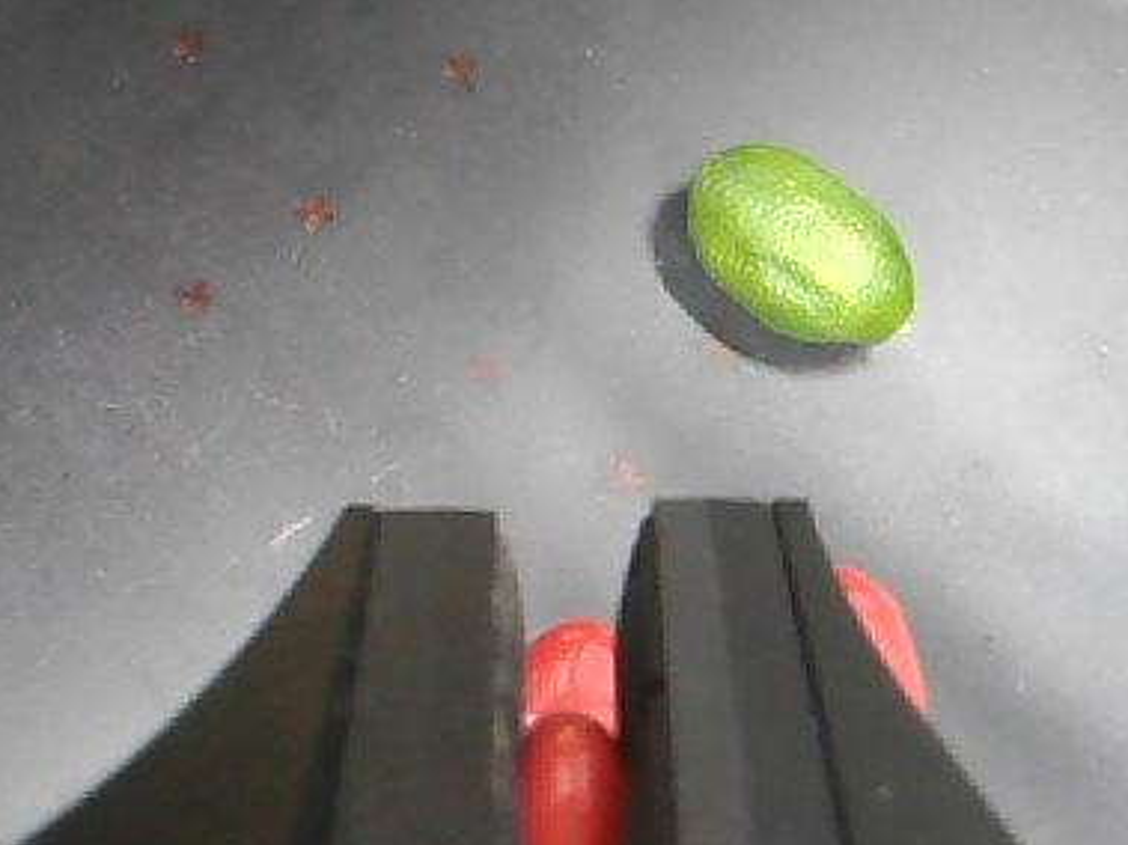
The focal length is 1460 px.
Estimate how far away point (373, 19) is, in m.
0.526
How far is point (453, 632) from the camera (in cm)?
9.3
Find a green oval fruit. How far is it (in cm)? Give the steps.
Pixel: (802, 251)
Edge pixels: (700, 174), (900, 324)
Size in the image = sqrt((900 - 700)^2 + (324 - 174)^2) = 250 px
Physical size ≈ 8.0 cm
Depth = focal length * physical size / size in the image = 1460 * 8.0 / 250 = 46.7 cm
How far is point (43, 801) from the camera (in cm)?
43.4
